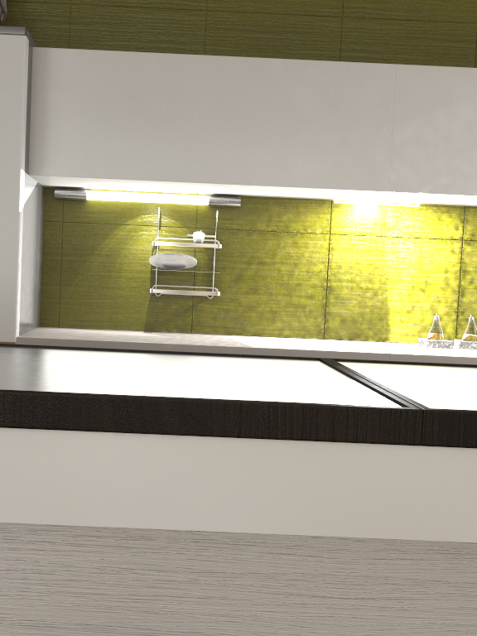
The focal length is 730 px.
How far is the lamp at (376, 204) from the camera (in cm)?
285.5
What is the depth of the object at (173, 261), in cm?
277.9
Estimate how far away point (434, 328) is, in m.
2.74
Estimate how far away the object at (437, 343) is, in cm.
277.3
